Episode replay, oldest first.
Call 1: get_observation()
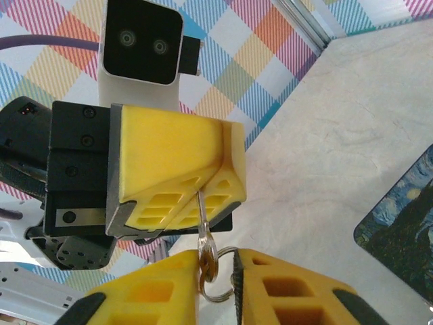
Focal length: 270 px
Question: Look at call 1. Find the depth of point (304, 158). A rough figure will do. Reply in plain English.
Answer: Estimated at 20 inches.

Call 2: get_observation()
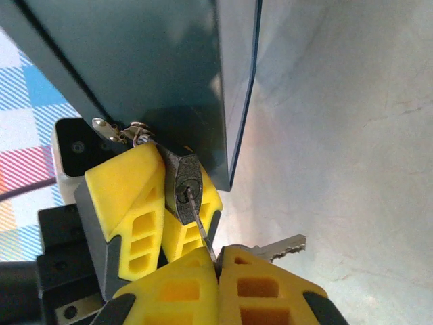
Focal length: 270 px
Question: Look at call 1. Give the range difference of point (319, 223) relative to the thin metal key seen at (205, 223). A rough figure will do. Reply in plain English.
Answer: Close to 12 inches.

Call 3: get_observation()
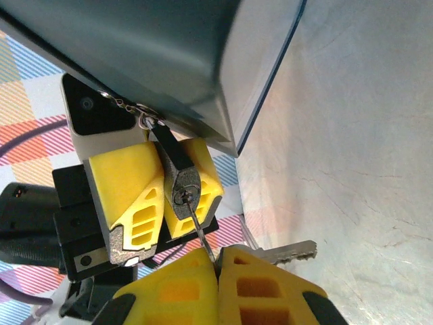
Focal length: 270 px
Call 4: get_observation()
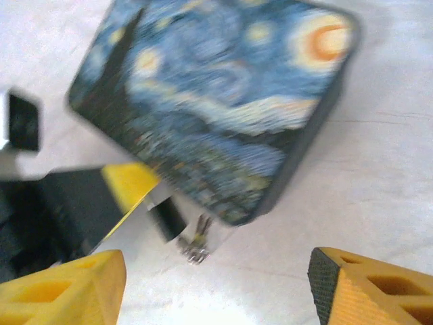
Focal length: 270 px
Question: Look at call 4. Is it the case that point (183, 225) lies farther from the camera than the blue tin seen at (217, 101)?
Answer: Yep

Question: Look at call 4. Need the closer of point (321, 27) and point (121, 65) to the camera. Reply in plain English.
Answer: Point (321, 27) is closest.

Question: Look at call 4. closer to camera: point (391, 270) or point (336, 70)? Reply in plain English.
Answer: Closer: point (391, 270)

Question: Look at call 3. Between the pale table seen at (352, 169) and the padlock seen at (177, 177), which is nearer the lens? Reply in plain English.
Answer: The padlock is closer to the camera.

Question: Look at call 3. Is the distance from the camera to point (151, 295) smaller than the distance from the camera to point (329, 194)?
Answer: Yep

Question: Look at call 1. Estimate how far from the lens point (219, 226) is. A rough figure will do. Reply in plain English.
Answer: Looks like 6 inches.

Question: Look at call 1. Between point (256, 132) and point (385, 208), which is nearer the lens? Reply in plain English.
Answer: Pretty sure it's point (385, 208).

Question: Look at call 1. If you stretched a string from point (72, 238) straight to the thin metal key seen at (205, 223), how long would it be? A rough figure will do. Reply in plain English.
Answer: Just about 7 inches.

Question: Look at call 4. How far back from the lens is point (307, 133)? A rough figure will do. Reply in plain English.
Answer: Its depth is about 6 inches.

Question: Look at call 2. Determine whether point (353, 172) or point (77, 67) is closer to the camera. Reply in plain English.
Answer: point (77, 67)

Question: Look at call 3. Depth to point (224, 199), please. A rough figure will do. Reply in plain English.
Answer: Somewhere near 28 inches.

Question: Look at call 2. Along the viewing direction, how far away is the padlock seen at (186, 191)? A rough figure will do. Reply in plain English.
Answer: 4 inches from the camera.

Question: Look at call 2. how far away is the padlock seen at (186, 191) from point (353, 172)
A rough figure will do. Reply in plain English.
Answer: approx 4 inches

